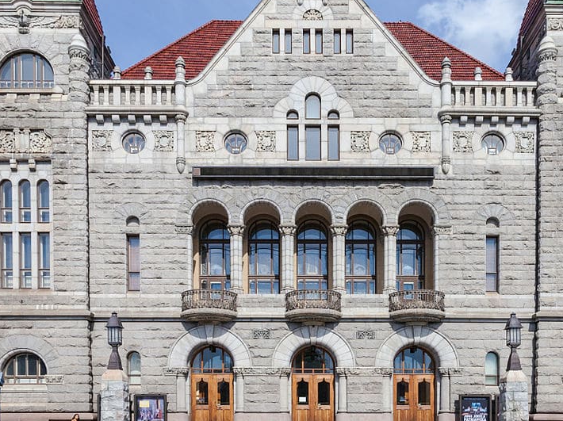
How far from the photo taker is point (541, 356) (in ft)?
101

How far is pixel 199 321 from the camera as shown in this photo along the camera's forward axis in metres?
31.7

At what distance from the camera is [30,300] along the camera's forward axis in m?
31.5

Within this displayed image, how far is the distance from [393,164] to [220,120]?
7686 mm

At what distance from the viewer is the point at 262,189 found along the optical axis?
106 ft

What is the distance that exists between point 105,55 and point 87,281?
11.8 meters

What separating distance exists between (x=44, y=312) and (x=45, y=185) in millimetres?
5317

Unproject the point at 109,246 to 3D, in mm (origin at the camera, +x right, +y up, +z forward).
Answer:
(-7221, -1492, 32049)

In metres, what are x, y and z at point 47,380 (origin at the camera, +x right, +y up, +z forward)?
(-9.42, -6.87, 31.05)

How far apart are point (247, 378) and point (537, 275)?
12.9 m

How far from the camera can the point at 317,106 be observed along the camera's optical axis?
32.5m

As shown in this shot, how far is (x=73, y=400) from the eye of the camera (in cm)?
3091

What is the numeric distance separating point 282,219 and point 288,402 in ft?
25.2

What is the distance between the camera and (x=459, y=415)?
30.9m

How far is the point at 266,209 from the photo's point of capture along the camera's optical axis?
32892 millimetres

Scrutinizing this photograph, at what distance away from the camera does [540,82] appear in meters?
31.6

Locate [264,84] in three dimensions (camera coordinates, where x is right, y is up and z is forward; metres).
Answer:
(-0.74, 5.47, 32.46)

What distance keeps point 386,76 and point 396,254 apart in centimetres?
782
